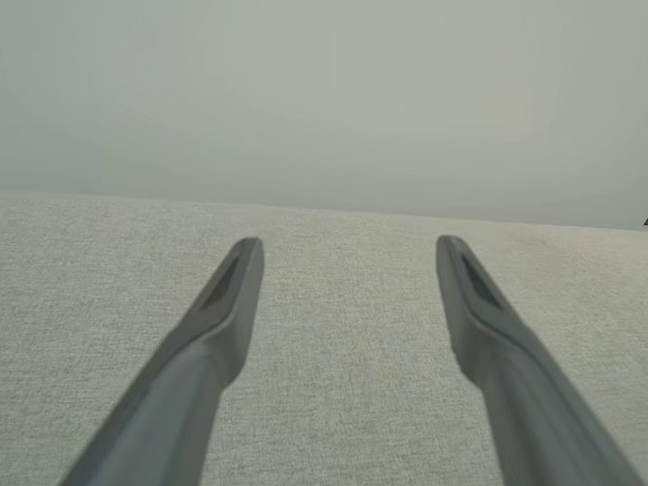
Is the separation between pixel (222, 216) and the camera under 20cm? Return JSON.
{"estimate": false}
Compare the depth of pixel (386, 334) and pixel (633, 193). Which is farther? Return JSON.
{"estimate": "pixel (633, 193)"}
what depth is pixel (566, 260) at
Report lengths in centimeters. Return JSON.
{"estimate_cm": 44.5}
